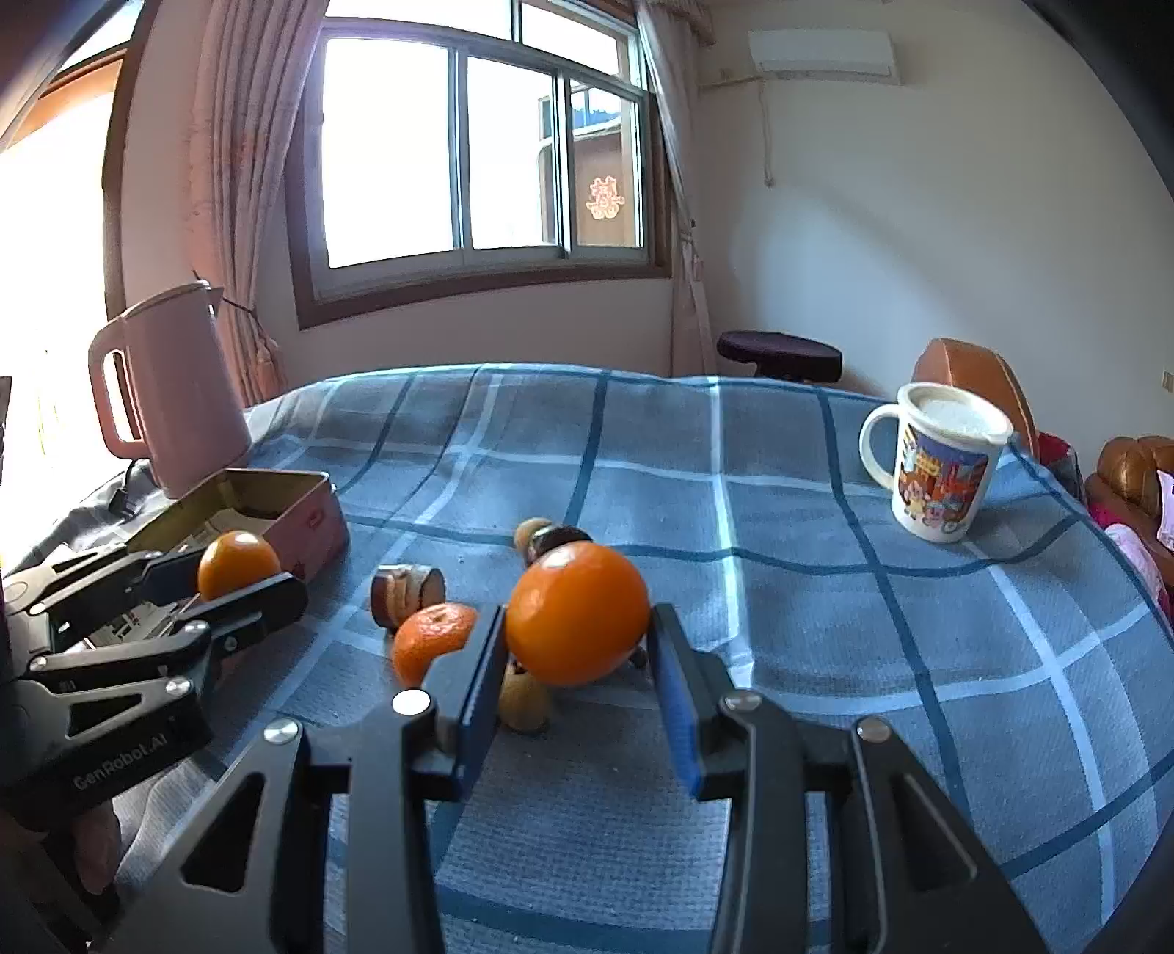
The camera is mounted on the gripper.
Give me the width of the orange seen at (x=577, y=614), please. Tell me briefly. Looks like 38 millimetres.
Which is at a greater distance from the camera, the pink kettle seen at (x=193, y=442) or the orange seen at (x=577, y=614)? Tell me briefly. It would be the pink kettle.
Find the distance between the blue checked cloth seen at (x=947, y=637) and the camera. Tell me briefly. Approximately 179 millimetres.
